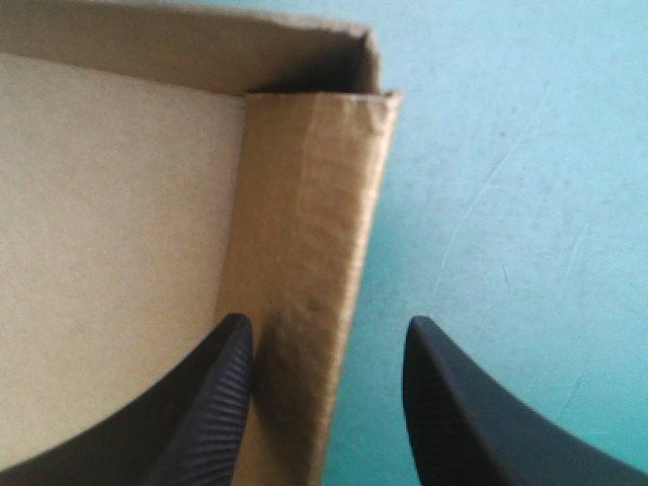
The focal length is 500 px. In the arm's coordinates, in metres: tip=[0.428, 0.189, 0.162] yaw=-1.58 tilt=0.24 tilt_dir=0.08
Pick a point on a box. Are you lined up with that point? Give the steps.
Box: pixel (194, 151)
Spot straight below the gripper: (328, 350)
Error right in the image ≈ -0.051 m
Error up in the image ≈ 0.048 m
Image right, in the arm's axes = (cos(yaw), sin(yaw)) = (cos(-1.58), sin(-1.58)) = (-0.009, -1.000)
Image up, in the arm's axes = (-sin(yaw), cos(yaw)) = (1.000, -0.009)
Move = error right × image right + error up × image up = -0.051 × (-0.009, -1.000) + 0.048 × (1.000, -0.009) = (0.048, 0.051) m
New position = tip + move = (0.428, 0.189) + (0.048, 0.051) = (0.476, 0.240) m
Length of the move = √(0.048² + 0.051²) = 0.070 m
Lined up (within 0.02 m)? 0.070 ≥ 0.02, so no
